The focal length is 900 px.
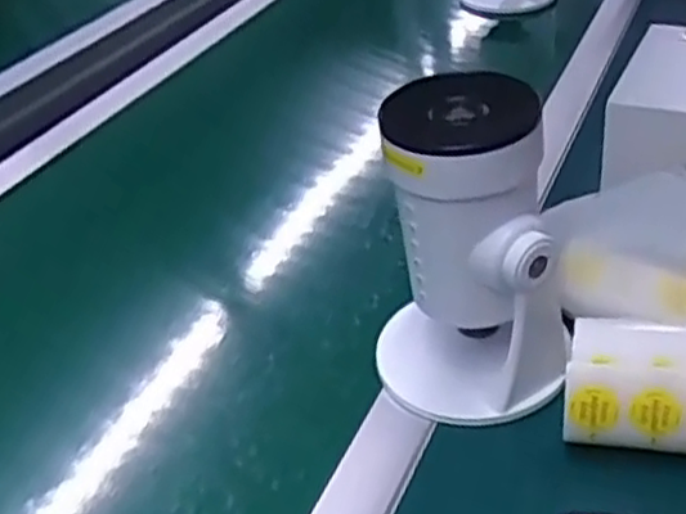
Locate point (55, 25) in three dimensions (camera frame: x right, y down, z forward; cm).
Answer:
(-53.7, -44.1, 179.4)

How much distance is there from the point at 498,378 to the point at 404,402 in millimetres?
59

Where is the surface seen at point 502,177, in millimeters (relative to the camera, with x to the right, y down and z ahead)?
(81, -40, 451)

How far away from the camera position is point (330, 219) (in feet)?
2.370

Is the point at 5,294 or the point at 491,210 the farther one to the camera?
the point at 5,294

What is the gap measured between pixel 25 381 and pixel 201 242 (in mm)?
290

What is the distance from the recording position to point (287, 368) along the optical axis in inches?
22.91

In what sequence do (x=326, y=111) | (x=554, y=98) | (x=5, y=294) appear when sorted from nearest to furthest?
1. (x=5, y=294)
2. (x=554, y=98)
3. (x=326, y=111)

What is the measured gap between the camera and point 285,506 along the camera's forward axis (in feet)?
1.625

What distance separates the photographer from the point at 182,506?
501 mm

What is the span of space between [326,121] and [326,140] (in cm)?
3.7

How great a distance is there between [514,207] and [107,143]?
2.354ft

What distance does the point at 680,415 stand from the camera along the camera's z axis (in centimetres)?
45.0

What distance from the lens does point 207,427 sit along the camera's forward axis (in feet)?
1.805

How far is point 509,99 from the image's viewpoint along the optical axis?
0.474m

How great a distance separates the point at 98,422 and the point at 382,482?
80.0cm

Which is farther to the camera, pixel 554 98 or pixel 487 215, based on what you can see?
pixel 554 98

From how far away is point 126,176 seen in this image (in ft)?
3.699

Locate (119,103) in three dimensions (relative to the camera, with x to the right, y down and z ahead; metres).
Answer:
(-0.245, -0.171, 1.040)

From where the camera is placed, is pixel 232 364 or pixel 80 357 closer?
pixel 232 364

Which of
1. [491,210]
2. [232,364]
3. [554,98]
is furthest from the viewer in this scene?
[554,98]

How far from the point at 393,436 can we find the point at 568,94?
2.763 ft

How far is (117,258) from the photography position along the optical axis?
1187 mm
